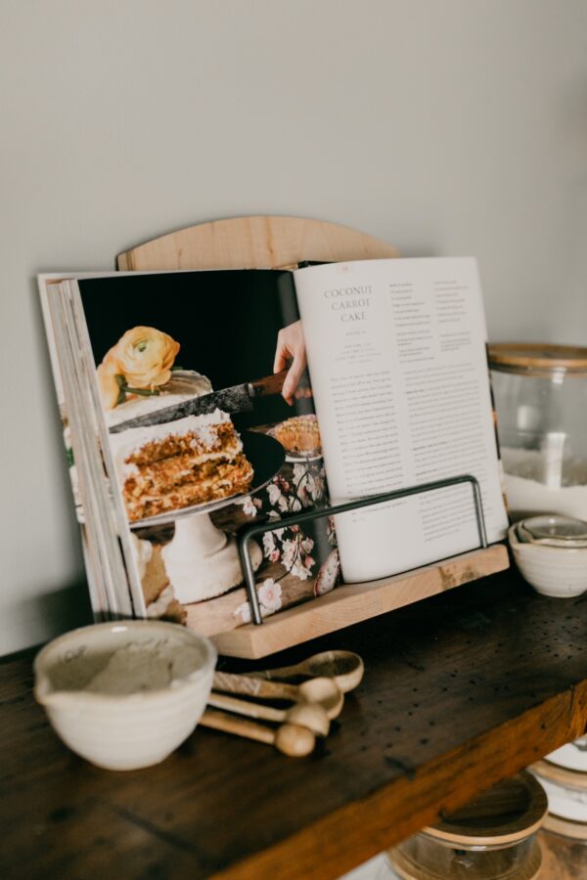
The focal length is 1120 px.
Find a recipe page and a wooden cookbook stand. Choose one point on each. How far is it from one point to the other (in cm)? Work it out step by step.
Recipe page: pixel (403, 405), depth ≈ 95.2 cm
Wooden cookbook stand: pixel (291, 252), depth ≈ 100.6 cm
Gap in the image plane ≈ 16.9 cm
Depth gap = 100.6 - 95.2 = 5.4 cm
Straight-line distance = sqrt(gap in the image plane^2 + depth gap^2) = sqrt(16.9^2 + 5.4^2) = 17.7 cm
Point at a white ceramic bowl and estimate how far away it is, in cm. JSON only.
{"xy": [126, 689], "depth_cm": 74.5}
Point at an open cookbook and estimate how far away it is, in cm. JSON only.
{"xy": [270, 426], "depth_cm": 90.5}
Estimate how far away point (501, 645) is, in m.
0.894
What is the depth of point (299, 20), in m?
1.020
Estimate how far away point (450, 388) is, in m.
0.991
